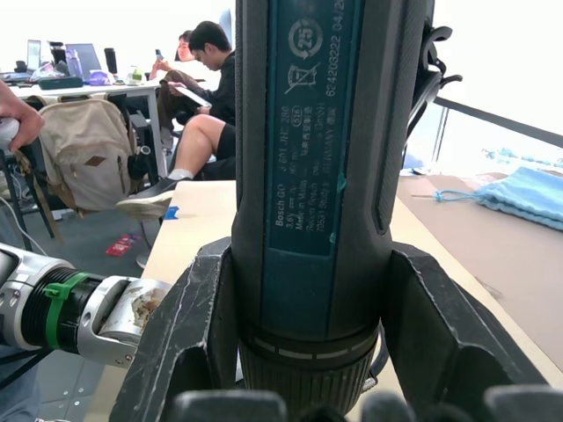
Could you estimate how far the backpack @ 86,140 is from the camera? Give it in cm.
113.6 cm
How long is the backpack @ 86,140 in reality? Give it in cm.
41.0 cm
